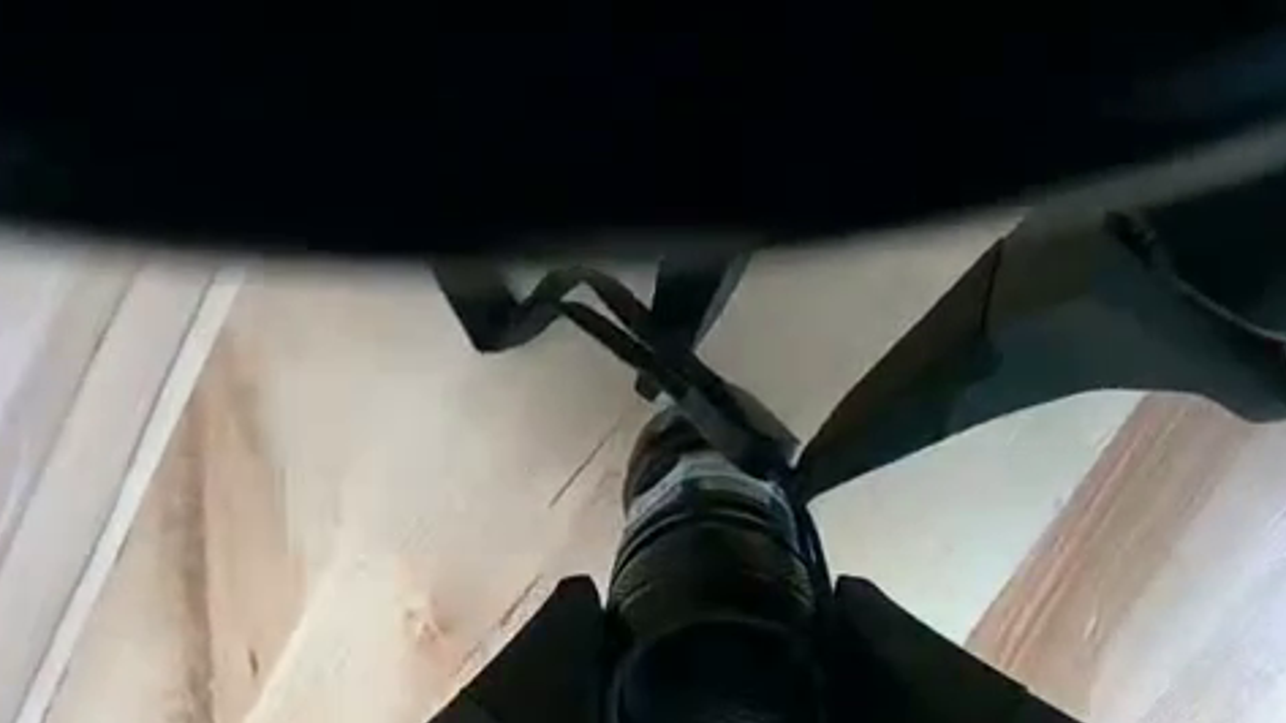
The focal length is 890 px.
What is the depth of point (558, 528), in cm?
20.4
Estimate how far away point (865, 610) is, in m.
0.096
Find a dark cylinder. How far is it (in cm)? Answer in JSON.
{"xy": [713, 694], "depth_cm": 9.4}
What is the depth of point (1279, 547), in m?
0.199
